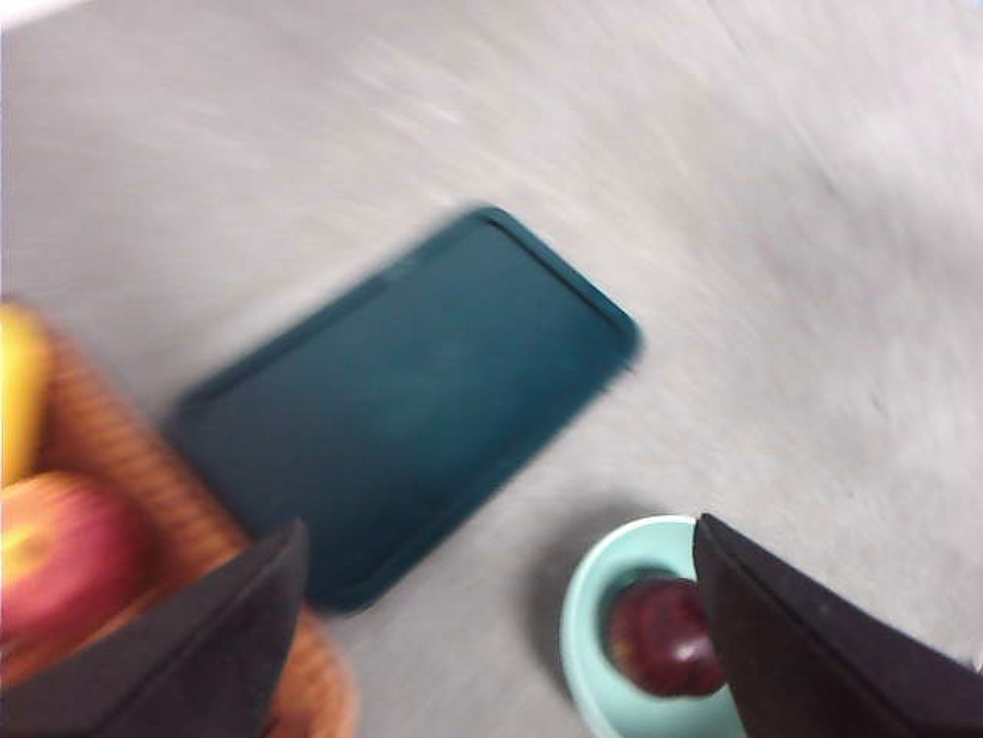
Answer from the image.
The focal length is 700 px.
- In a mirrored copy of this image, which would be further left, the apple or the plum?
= the plum
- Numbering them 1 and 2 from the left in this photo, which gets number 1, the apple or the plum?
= the apple
